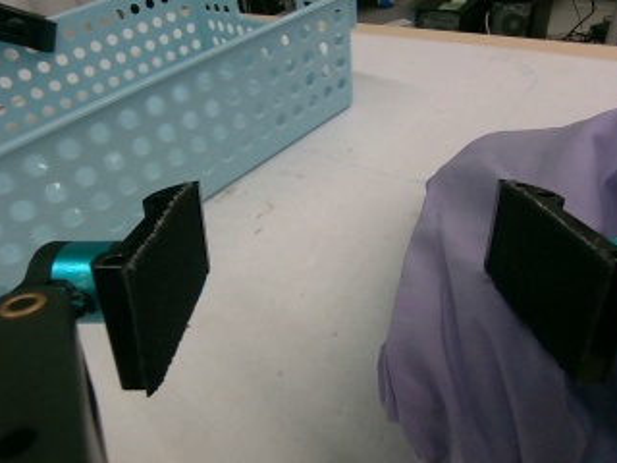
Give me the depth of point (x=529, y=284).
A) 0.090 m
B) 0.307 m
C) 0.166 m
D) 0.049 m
A
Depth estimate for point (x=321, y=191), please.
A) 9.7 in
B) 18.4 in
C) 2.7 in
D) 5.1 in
A
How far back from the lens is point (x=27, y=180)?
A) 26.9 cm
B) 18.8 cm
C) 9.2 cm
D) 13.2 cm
B
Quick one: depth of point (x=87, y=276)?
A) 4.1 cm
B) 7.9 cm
B
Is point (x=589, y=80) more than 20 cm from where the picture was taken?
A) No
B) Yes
B
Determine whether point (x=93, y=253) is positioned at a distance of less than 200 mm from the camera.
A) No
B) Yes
B
